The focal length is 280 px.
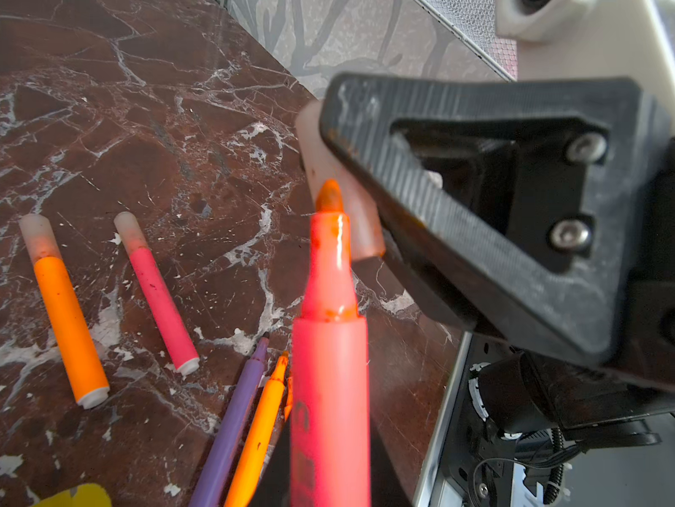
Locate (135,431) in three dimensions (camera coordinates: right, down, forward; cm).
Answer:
(-12.6, 10.3, 17.5)

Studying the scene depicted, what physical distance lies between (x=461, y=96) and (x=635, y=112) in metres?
0.042

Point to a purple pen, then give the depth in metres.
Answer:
(235, 421), 0.192 metres

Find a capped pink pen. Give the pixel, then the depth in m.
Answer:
(158, 302), 0.207 m

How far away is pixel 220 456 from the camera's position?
179 mm

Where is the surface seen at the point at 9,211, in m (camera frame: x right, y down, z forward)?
(-0.243, -0.029, 0.204)

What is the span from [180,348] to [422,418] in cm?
22.4

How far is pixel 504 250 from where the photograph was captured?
6.4cm

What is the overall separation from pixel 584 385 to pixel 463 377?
11.8 cm

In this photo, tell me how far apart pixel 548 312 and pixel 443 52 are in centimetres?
52.3

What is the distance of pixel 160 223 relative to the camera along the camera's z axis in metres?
0.254

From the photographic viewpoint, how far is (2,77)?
25.6cm

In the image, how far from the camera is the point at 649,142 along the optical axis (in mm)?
71

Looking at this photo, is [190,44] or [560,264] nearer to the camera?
[560,264]

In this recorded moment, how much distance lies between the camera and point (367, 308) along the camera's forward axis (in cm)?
31.5

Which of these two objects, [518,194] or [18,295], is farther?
[18,295]

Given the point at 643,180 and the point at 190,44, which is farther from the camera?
the point at 190,44

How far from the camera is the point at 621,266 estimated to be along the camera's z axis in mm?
66

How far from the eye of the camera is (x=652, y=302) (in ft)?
0.205

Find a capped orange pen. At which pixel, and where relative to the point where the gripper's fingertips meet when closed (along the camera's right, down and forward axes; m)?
[64, 324], offset (-0.170, -0.009, 0.082)
